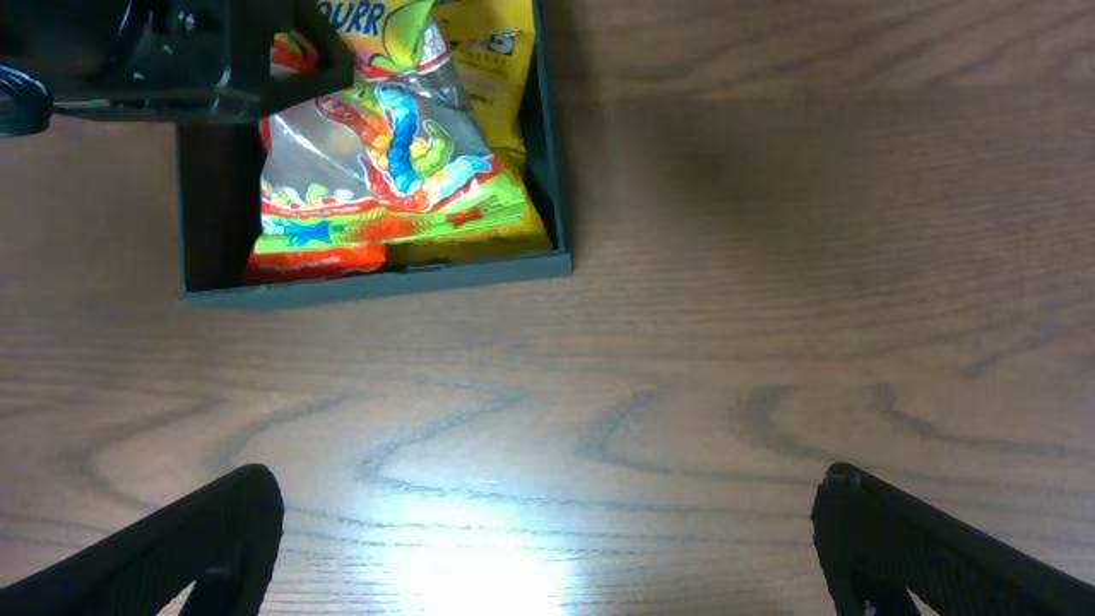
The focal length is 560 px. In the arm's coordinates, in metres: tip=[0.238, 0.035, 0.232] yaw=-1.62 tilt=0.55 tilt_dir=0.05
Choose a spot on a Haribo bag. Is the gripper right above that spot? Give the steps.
Haribo bag: at (382, 171)
Spot straight below the gripper: (569, 411)
Error right in the picture ≈ -0.086 m
Error up in the picture ≈ 0.117 m
Picture right, in the arm's axes = (cos(yaw), sin(yaw)) = (cos(-1.62), sin(-1.62)) = (-0.049, -0.999)
Picture up, in the arm's axes = (-sin(yaw), cos(yaw)) = (0.999, -0.049)
Move = error right * picture right + error up * picture up = -0.086 * (-0.049, -0.999) + 0.117 * (0.999, -0.049) = (0.121, 0.080) m
Goal = tip + move = (0.238, 0.035) + (0.121, 0.080) = (0.359, 0.115) m
Distance to move = sqrt(0.121^2 + 0.080^2) = 0.145 m
Lined up (within 0.02 m)? 0.145 >= 0.02, so no
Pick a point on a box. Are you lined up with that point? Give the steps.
Box: at (223, 154)
Spot straight below the gripper: (569, 411)
Error right in the picture ≈ -0.198 m
Error up in the picture ≈ 0.147 m
Picture right, in the arm's axes = (cos(yaw), sin(yaw)) = (cos(-1.62), sin(-1.62)) = (-0.049, -0.999)
Picture up, in the arm's axes = (-sin(yaw), cos(yaw)) = (0.999, -0.049)
Move = error right * picture right + error up * picture up = -0.198 * (-0.049, -0.999) + 0.147 * (0.999, -0.049) = (0.157, 0.191) m
Goal = tip + move = (0.238, 0.035) + (0.157, 0.191) = (0.395, 0.226) m
Distance to move = sqrt(0.157^2 + 0.191^2) = 0.247 m
Lined up (within 0.02 m)? 0.247 >= 0.02, so no
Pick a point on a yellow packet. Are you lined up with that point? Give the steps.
Yellow packet: at (503, 28)
Spot straight below the gripper: (569, 411)
Error right in the picture ≈ -0.036 m
Error up in the picture ≈ 0.219 m
Picture right, in the arm's axes = (cos(yaw), sin(yaw)) = (cos(-1.62), sin(-1.62)) = (-0.049, -0.999)
Picture up, in the arm's axes = (-sin(yaw), cos(yaw)) = (0.999, -0.049)
Move = error right * picture right + error up * picture up = -0.036 * (-0.049, -0.999) + 0.219 * (0.999, -0.049) = (0.221, 0.025) m
Goal = tip + move = (0.238, 0.035) + (0.221, 0.025) = (0.459, 0.060) m
Distance to move = sqrt(0.221^2 + 0.025^2) = 0.222 m
Lined up (within 0.02 m)? 0.222 >= 0.02, so no
